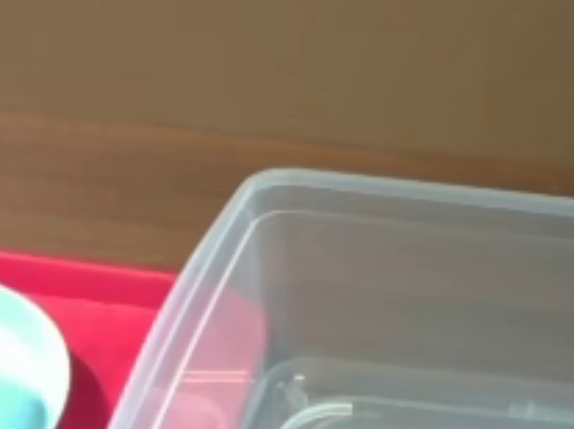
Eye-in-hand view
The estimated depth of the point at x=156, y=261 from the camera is 19.1 inches.
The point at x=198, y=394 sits 10.9 inches from the camera.
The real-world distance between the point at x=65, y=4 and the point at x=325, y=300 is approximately 13.4 inches.
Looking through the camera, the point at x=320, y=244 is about 13.8 inches away.
